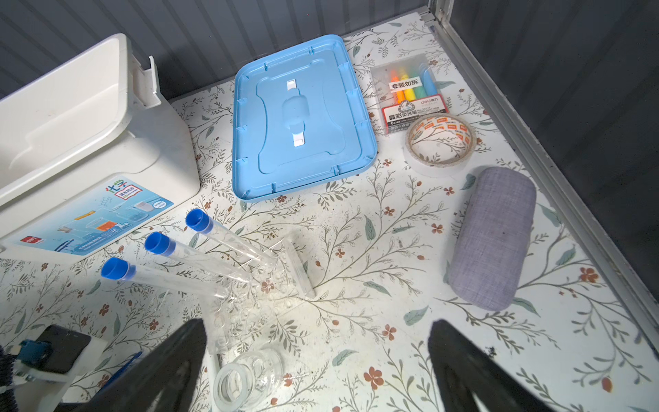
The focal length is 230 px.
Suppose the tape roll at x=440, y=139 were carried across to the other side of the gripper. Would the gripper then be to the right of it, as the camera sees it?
yes
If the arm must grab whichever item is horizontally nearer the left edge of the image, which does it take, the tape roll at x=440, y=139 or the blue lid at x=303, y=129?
the blue lid
